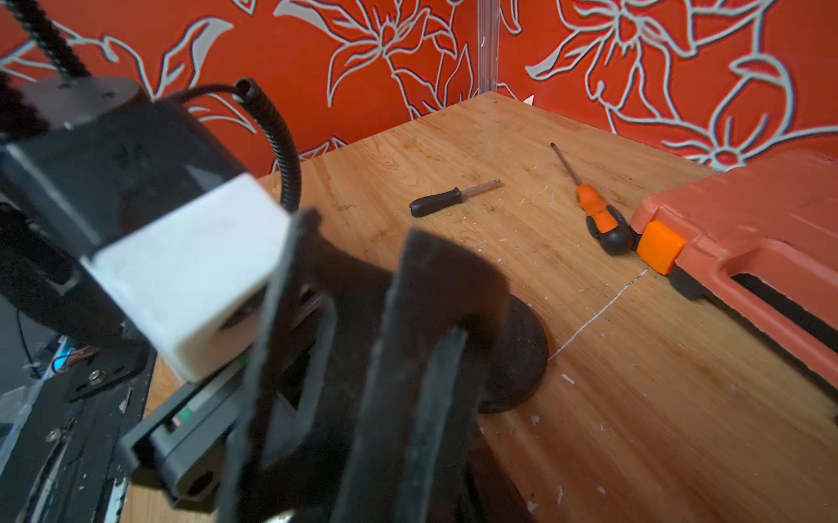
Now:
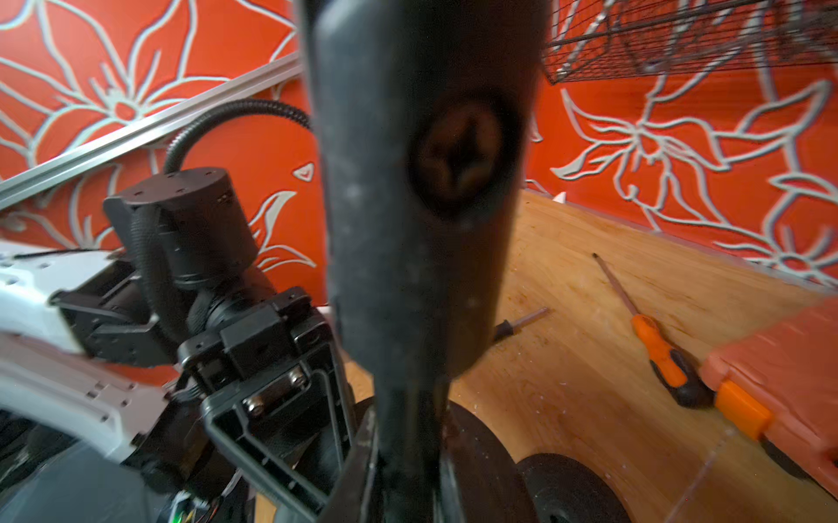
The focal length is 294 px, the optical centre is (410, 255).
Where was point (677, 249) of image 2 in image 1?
[629, 144]
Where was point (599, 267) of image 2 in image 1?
[554, 154]
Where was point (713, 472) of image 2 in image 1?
[623, 299]
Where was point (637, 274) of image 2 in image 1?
[588, 161]
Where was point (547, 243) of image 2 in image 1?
[509, 135]
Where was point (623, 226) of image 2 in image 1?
[584, 125]
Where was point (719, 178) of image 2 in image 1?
[683, 66]
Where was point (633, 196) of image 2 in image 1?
[598, 95]
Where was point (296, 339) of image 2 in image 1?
moved
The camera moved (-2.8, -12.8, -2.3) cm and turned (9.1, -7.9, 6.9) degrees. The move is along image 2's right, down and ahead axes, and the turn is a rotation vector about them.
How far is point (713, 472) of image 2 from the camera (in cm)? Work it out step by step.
In image 1: (623, 299)
Lens distortion: small, but non-square pixels can throw off triangulation
Depth ≈ 26.2 cm
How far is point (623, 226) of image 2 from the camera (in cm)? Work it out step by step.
In image 1: (584, 125)
Lens distortion: small, but non-square pixels can throw off triangulation
Depth ≈ 53.6 cm
